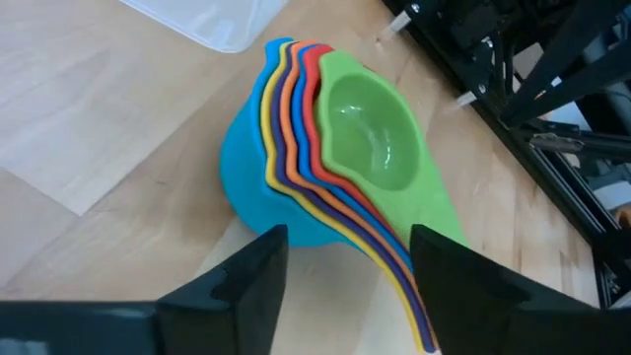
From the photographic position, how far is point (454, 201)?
26.9 centimetres

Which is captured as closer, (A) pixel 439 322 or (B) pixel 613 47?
(A) pixel 439 322

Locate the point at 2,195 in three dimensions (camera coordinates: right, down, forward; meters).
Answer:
(-0.108, 0.005, 0.108)

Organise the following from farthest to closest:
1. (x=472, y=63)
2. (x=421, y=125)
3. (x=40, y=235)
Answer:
1. (x=472, y=63)
2. (x=421, y=125)
3. (x=40, y=235)

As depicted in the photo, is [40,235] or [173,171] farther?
[173,171]

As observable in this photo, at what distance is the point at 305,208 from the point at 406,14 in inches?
10.62

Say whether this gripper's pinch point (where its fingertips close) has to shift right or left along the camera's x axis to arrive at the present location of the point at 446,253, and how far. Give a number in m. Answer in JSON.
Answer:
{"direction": "right", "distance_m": 0.023}

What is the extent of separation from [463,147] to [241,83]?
0.228 metres

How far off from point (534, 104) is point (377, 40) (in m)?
0.164

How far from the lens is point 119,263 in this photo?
12.1 cm

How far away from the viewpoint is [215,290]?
0.204 feet

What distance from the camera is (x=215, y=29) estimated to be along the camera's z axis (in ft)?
0.590

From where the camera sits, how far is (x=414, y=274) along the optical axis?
0.099 meters

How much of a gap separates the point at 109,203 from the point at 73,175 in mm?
17

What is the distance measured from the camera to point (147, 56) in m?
0.154

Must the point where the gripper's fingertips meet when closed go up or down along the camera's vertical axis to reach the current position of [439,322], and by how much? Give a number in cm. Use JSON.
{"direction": "down", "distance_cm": 1.8}

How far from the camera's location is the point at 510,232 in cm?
31.1

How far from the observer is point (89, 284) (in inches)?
4.46

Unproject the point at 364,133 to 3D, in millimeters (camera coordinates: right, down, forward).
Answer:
(20, -21, 141)

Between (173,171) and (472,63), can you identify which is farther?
(472,63)

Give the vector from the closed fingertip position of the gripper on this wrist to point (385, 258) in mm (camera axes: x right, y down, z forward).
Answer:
(14, 9, 4)

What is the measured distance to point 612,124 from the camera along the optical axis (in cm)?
59.5

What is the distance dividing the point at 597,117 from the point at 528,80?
0.637 metres

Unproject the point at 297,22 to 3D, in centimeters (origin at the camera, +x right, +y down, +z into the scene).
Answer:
(-1.5, -11.4, 22.7)

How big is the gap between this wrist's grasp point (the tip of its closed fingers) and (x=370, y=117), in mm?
59

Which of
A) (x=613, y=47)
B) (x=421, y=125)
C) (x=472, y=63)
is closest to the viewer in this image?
(x=613, y=47)

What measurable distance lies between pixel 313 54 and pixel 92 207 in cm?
10.2
